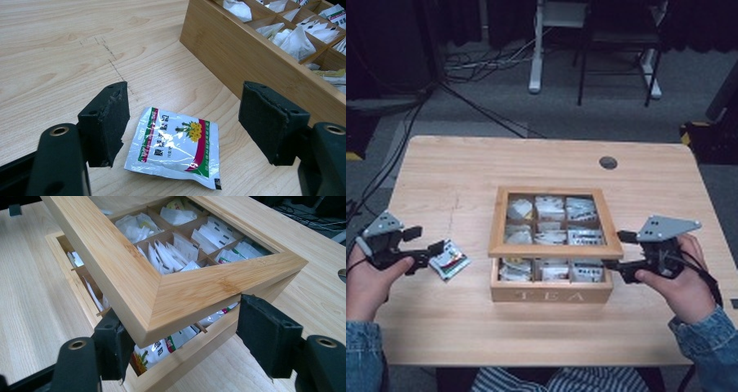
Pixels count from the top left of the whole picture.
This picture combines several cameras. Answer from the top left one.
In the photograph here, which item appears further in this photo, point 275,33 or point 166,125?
point 275,33

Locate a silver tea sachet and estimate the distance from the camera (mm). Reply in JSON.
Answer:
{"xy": [176, 149], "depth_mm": 160}

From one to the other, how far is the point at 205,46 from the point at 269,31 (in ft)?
0.246

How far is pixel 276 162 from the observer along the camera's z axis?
0.255 feet

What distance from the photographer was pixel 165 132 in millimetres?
169

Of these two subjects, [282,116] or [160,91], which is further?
[160,91]

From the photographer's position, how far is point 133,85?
8.14 inches

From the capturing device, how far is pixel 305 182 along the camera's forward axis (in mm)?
66

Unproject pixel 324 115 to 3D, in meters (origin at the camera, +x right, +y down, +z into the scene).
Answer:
(0.132, 0.015, 0.153)

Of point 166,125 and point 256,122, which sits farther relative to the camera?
point 166,125

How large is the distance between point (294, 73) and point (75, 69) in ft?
0.752

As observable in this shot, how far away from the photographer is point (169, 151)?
6.23 inches

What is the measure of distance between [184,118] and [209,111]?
1.49 inches

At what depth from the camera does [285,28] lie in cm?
21.9

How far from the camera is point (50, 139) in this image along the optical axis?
64mm

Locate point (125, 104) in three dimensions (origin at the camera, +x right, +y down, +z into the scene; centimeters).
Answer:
(-2.8, 0.3, 10.4)

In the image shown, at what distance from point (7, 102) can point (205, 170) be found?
7.78 inches

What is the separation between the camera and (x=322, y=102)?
0.150 m
